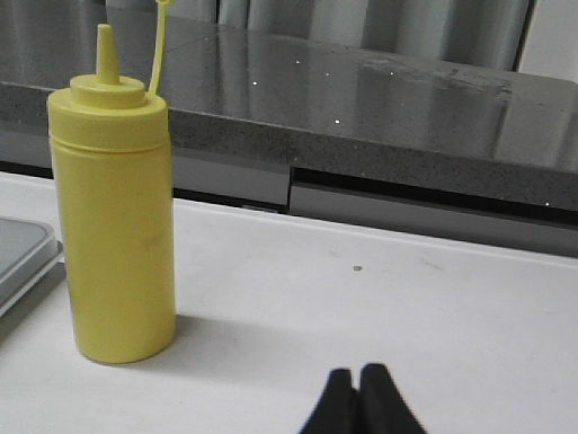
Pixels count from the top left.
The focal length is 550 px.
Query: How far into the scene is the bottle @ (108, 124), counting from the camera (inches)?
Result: 11.1 inches
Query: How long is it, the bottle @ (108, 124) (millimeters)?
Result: 197 millimeters
